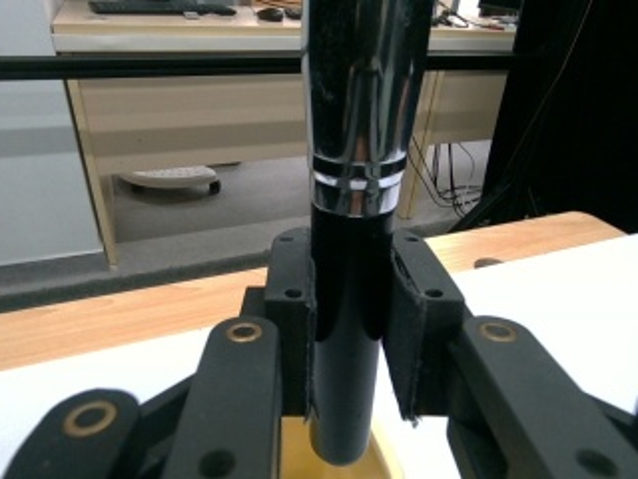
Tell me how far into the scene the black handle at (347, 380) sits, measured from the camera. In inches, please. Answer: 4.0 in
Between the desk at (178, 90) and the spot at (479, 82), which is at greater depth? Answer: the spot at (479, 82)
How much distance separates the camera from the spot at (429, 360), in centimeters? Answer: 7.9 cm
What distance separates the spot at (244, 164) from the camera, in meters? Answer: 2.168 m
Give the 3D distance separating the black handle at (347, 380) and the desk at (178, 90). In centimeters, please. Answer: 128.6 cm
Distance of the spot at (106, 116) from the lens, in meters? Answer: 1.191 m
